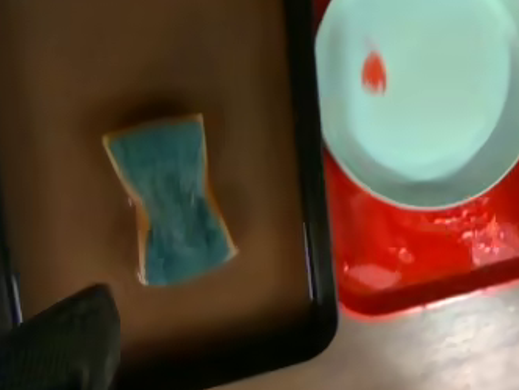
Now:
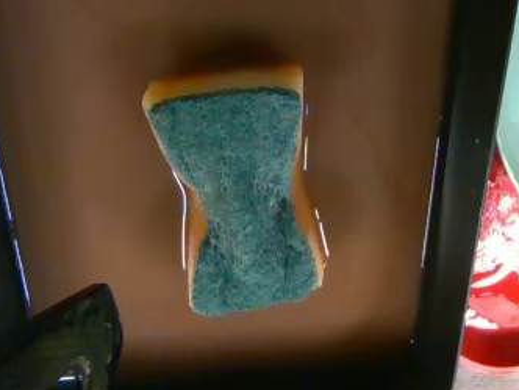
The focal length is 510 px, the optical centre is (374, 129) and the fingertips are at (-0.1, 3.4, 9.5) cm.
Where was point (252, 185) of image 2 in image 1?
[178, 186]
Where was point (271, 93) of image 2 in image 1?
[184, 126]
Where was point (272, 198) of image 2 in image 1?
[192, 195]
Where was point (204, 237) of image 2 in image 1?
[149, 229]
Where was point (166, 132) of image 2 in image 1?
[119, 157]
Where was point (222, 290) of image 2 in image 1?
[165, 266]
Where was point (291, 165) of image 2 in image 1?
[201, 172]
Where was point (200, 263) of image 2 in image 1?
[148, 249]
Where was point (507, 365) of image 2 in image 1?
[383, 313]
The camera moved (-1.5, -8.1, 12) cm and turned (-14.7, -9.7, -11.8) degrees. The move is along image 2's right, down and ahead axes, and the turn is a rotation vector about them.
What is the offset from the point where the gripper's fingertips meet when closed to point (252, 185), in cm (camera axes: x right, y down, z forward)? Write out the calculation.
Same point in image 1: (178, 186)
Lens distortion: small
Without the rotation = (178, 186) rotated by (14.7, 9.7, 11.8) degrees = (276, 24)
Disparity in y = 24 - 185 = -161 px
Pixels from centre = 24 - 129 = -105 px
Depth = (focal length * move down - pixels from centre * move ahead) / disparity = (510 * (-8.1) - (-105) * 12) / (-161) = (-4131 - (-1260)) / (-161) = -2871 / (-161) = 17.8 cm
Right of the camera = (x - centre x) * depth / focal length = (252 - 374) * 17.8 / 510 = -4.3 cm
Down from the camera = (y - centre y) * depth / focal length = (185 - 129) * 17.8 / 510 = 2.0 cm
From the fingertips = (right, down, depth) - fingertips = (-4.3, 2.0, 17.8) - (-0.1, 3.4, 9.5) = (-4.2, -1.4, 8.3) cm
Between the fingers? no
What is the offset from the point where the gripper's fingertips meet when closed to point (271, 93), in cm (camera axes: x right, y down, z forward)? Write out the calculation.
Same point in image 1: (184, 126)
Lens distortion: small
Without the rotation = (184, 126) rotated by (14.7, 9.7, 11.8) degrees = (289, -35)
Disparity in y = -35 - 93 = -128 px
Pixels from centre = -35 - 129 = -164 px
Depth = (focal length * move down - pixels from centre * move ahead) / disparity = (510 * (-8.1) - (-164) * 12) / (-128) = (-4131 - (-1968)) / (-128) = -2163 / (-128) = 16.9 cm
Right of the camera = (x - centre x) * depth / focal length = (271 - 374) * 16.9 / 510 = -3.4 cm
Down from the camera = (y - centre y) * depth / focal length = (93 - 129) * 16.9 / 510 = -1.2 cm
From the fingertips = (right, down, depth) - fingertips = (-3.4, -1.2, 16.9) - (-0.1, 3.4, 9.5) = (-3.3, -4.6, 7.4) cm
Between the fingers? no
